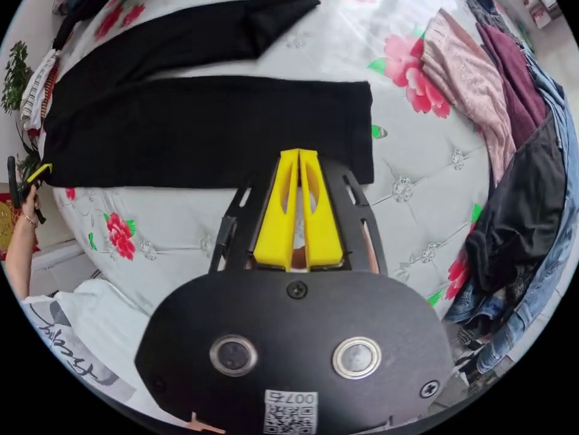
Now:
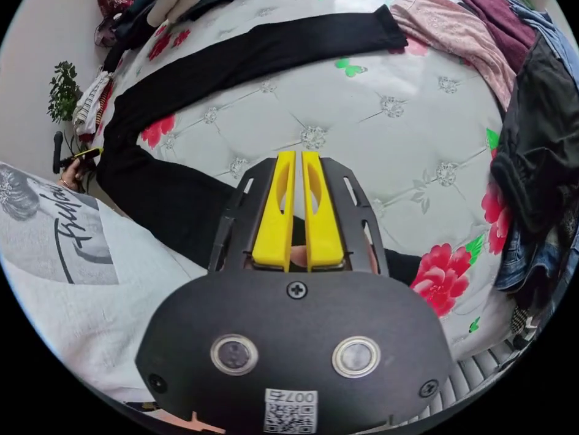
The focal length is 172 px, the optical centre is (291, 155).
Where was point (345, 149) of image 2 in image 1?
hidden
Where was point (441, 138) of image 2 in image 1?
[436, 220]
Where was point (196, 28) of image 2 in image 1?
[153, 1]
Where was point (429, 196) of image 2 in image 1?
[410, 272]
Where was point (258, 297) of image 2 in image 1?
on the gripper
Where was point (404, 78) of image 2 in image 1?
[422, 148]
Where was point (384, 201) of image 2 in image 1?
hidden
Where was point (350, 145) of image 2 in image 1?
hidden
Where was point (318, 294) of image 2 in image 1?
on the gripper
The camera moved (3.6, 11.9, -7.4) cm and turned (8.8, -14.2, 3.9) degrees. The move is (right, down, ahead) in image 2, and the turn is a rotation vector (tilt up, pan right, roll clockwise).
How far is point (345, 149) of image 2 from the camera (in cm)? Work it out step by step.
Same point in image 1: hidden, so can't triangulate
Depth ≈ 21.3 cm
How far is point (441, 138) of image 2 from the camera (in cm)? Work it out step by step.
Same point in image 1: (436, 220)
Lens distortion: too large to triangulate
Depth ≈ 18.1 cm
